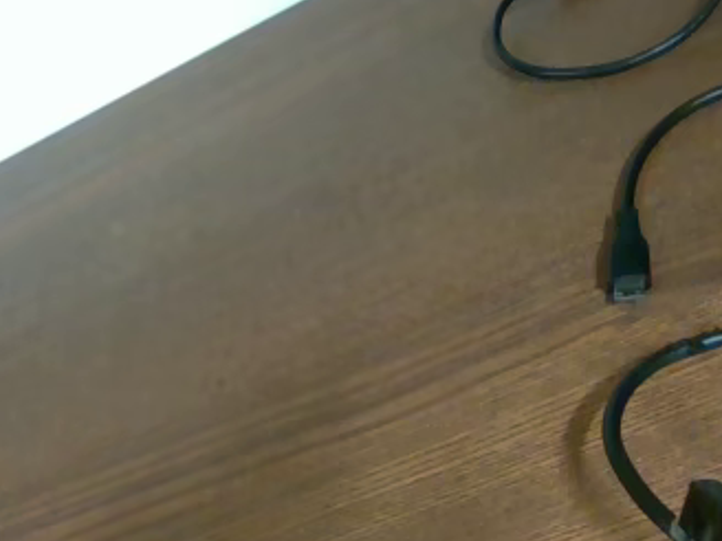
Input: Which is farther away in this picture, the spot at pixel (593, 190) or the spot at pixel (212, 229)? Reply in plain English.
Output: The spot at pixel (212, 229) sits farther back.
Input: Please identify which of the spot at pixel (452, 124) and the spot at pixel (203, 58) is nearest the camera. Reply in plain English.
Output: The closer one is the spot at pixel (452, 124).
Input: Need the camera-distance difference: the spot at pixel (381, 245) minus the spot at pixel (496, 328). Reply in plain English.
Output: Approximately 6.0 cm.
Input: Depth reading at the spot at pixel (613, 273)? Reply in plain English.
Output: Maybe 27.2 cm.
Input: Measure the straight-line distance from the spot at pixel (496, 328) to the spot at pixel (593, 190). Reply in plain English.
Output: ~8.1 cm
